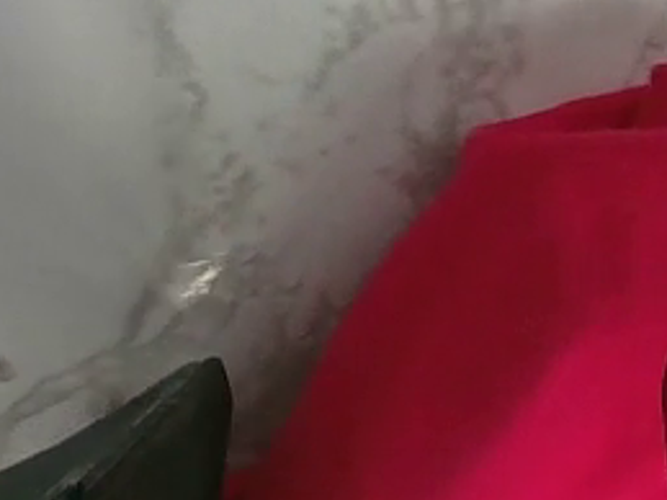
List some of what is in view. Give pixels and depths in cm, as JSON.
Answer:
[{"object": "red cloth", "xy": [642, 400], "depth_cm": 16.3}]

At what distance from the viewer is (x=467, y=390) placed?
146 millimetres

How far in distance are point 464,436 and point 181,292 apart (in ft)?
0.150

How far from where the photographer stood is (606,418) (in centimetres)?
16.1

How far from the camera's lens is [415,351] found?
146mm

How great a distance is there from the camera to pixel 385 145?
0.148m

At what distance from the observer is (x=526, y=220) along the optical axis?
0.143 metres

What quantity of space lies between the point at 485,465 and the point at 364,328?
0.027 metres

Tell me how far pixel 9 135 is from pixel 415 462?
7.0cm

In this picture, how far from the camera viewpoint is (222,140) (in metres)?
0.139

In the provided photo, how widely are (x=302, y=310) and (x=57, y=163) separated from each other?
0.043 m

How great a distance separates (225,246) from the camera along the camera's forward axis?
0.146 metres

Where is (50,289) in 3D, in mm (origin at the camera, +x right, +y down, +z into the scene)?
(-37, 5, 140)

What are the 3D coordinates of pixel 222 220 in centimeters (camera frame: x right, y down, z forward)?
(-1.5, -0.4, 14.4)

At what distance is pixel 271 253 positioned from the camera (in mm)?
149
